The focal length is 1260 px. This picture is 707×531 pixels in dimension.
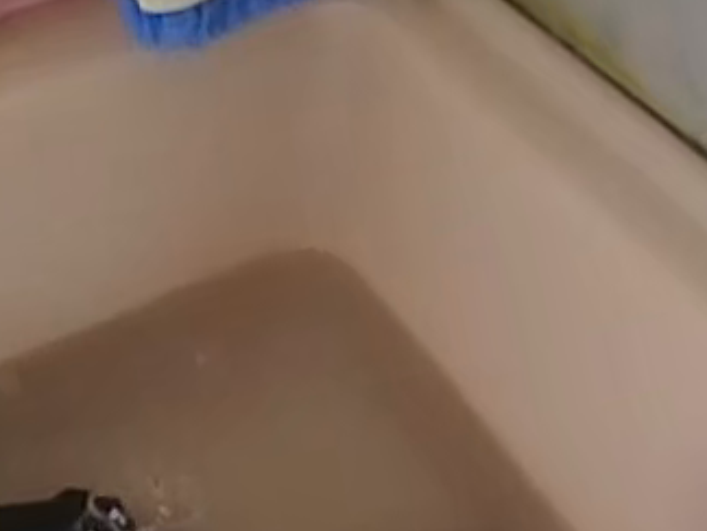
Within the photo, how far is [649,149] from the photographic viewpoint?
521mm

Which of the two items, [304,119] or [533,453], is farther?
[304,119]

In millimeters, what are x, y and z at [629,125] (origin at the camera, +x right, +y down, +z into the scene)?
(112, -57, 529)

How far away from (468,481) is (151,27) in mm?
258

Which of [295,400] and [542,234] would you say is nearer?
[542,234]

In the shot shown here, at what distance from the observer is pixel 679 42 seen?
507mm

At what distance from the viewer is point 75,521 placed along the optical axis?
21.89 inches

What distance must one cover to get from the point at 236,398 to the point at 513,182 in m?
0.171

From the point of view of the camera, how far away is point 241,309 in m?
0.617

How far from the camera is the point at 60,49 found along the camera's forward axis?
0.581m

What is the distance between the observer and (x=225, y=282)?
624 millimetres

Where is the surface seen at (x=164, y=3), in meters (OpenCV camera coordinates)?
(-0.081, -0.113, 0.537)

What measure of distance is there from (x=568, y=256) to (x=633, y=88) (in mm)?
76

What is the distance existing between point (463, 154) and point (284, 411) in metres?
0.152

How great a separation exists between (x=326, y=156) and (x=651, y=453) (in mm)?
221

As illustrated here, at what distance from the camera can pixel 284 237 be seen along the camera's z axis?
2.235 ft

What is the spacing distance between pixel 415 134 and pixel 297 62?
2.95 inches

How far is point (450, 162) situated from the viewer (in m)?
0.574

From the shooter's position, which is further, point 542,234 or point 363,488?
point 363,488

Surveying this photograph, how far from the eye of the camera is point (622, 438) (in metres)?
0.530

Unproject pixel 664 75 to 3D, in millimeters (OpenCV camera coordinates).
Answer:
(124, -77, 521)
